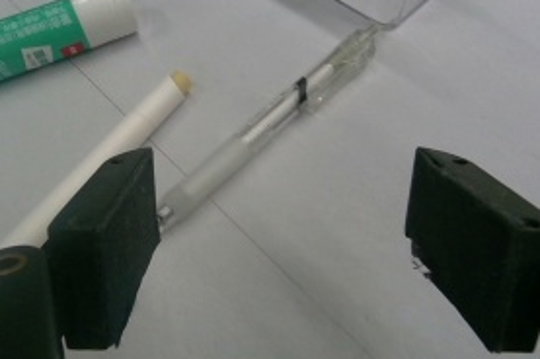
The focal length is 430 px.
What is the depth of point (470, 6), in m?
0.224
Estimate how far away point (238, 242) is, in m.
0.158
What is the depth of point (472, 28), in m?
0.215
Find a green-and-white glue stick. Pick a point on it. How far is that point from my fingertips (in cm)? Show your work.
Where the fingertips would meet: at (278, 178), depth: about 11.2 cm
Green-and-white glue stick: at (18, 41), depth: about 18.5 cm
Ahead = object depth - fingertip depth = 18.5 - 11.2 = 7.3 cm
Right of the fingertips: about -10.8 cm
Down from the fingertips: about -5.6 cm
Straight-line distance = sqrt(ahead^2 + right^2 + down^2) = sqrt(7.3^2 + (-10.8)^2 + (-5.6)^2) = 14.2 cm
